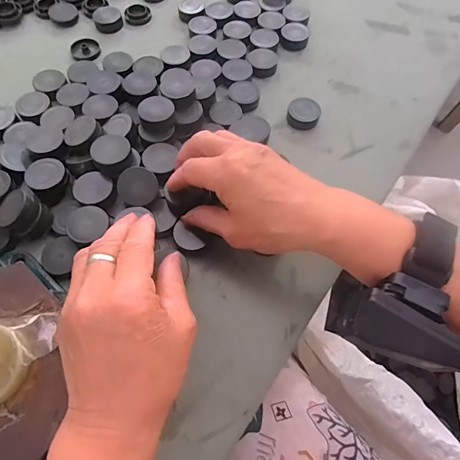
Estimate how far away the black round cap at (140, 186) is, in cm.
28.7
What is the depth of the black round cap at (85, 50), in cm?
39.0
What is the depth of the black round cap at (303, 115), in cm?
35.1
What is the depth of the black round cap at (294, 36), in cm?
40.0
